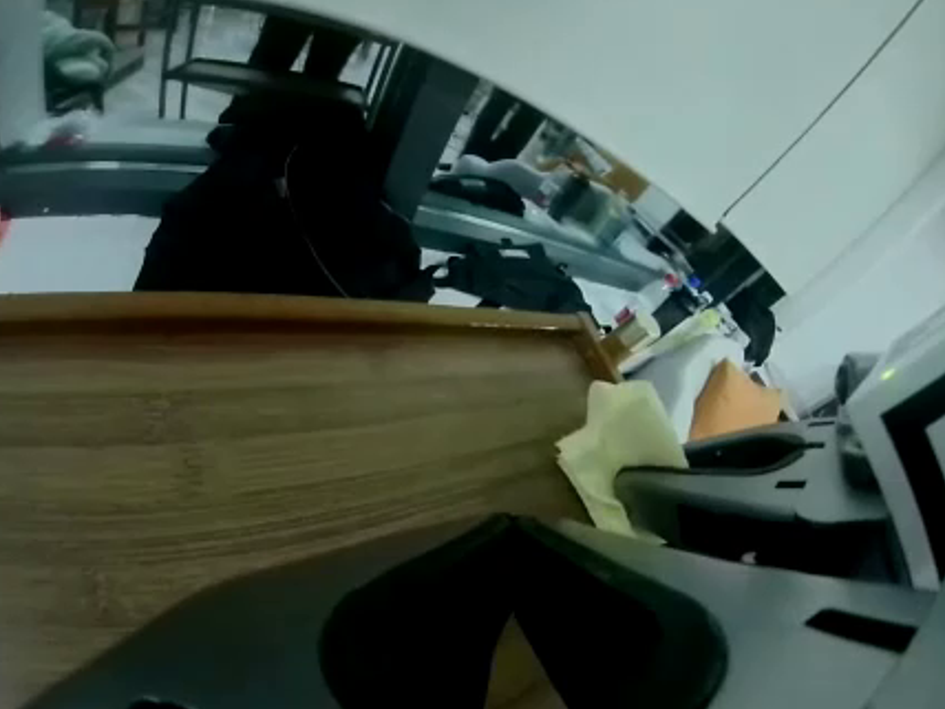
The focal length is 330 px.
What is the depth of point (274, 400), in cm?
11.5
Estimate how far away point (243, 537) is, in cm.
8.7
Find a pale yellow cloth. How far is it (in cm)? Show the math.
Position in the image: (625, 431)
Edge pixels: (572, 482), (671, 424)
Size in pixels = √((671 - 572)² + (482 - 424)²) = 115 px
Actual size ≈ 6.0 cm
Depth = focal length · actual size / size in pixels = 330 · 6.0 / 115 = 17.2 cm
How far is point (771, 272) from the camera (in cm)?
133.2
